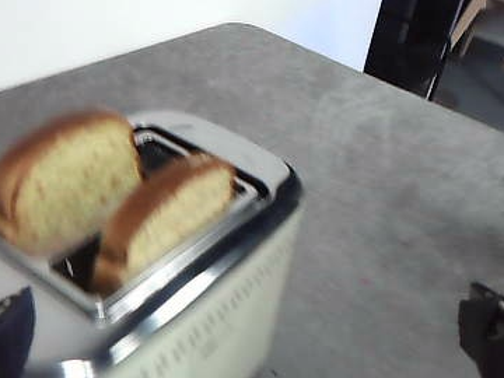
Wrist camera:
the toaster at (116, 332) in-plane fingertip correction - 66 mm to the left and 109 mm down
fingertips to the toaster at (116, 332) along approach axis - 152 mm
